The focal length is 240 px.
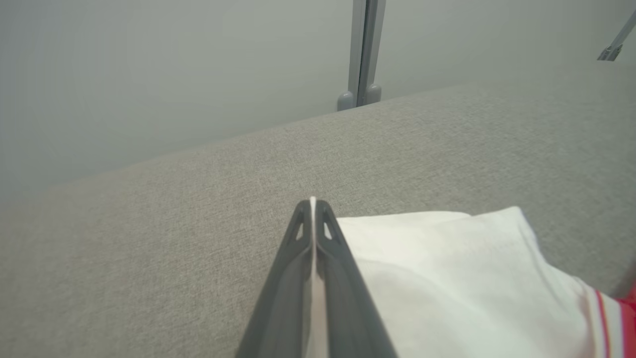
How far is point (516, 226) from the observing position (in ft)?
0.455

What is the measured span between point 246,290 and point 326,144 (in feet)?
0.425

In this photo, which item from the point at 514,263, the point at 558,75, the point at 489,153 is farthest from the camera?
the point at 558,75

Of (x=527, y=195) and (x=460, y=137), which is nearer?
(x=527, y=195)

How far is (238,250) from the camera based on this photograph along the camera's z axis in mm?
138

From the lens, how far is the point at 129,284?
12.8 centimetres

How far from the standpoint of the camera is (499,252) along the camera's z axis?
5.10 inches

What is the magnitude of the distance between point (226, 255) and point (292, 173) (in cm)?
7.5

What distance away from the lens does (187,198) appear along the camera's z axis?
17.1cm

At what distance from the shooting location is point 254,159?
0.198 m

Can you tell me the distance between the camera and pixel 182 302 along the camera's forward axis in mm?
120

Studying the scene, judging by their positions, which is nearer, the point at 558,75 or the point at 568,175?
the point at 568,175

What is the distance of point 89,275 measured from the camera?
13.2 centimetres

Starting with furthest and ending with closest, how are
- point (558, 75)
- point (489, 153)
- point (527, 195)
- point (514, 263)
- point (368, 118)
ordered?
point (558, 75)
point (368, 118)
point (489, 153)
point (527, 195)
point (514, 263)

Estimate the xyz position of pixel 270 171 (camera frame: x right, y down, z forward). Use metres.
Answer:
(-0.036, -0.014, 0.185)

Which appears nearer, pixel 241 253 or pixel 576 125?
pixel 241 253

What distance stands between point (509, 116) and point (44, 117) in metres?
0.606

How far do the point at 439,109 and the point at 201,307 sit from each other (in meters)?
0.260

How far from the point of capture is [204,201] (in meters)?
0.167

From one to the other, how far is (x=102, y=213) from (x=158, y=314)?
0.325 feet

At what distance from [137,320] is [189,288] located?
0.086 ft

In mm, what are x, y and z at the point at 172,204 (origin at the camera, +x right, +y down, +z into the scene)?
(-100, 10, 167)

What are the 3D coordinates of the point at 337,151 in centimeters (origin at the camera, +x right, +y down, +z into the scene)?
(1.6, -3.1, 19.8)
